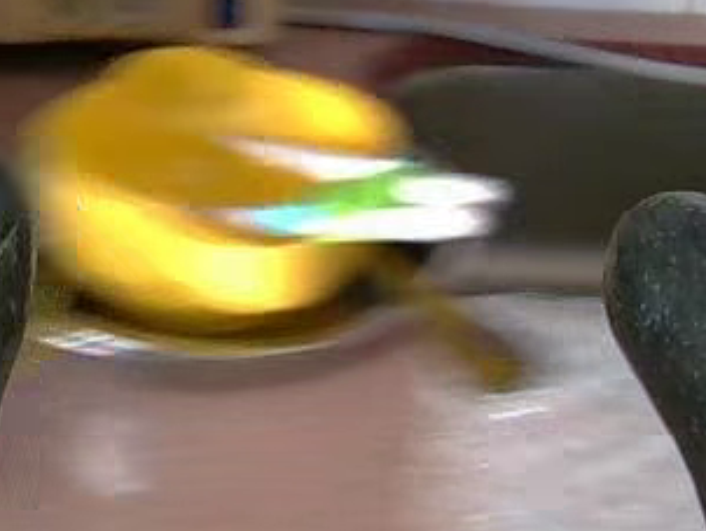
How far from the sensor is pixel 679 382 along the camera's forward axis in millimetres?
95

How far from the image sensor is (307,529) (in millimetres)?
229

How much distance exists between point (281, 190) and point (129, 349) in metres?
0.07

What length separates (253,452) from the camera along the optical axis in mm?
250

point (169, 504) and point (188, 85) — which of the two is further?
point (188, 85)

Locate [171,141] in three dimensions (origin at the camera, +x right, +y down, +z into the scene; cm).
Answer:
(-6.5, -4.4, 32.6)

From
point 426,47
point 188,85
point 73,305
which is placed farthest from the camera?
point 426,47

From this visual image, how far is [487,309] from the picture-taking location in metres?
0.26

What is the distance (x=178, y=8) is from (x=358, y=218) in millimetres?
249

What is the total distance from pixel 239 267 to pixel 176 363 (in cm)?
5.2

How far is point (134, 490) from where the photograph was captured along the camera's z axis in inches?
9.31

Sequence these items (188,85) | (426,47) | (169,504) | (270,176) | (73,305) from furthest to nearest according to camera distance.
(426,47) → (188,85) → (270,176) → (73,305) → (169,504)

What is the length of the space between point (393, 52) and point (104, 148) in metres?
0.26

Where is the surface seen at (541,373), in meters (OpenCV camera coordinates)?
(0.045, 0.026, 0.241)

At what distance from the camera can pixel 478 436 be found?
224 millimetres

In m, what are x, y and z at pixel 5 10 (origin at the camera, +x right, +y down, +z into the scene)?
(-0.164, -0.120, 0.421)

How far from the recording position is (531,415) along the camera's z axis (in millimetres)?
230

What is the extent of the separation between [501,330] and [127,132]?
0.15 m

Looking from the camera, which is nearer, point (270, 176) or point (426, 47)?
point (270, 176)

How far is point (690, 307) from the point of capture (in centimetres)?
9.2

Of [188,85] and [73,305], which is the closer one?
[73,305]

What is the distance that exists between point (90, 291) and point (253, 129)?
0.10 metres

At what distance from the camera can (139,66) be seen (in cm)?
32.9
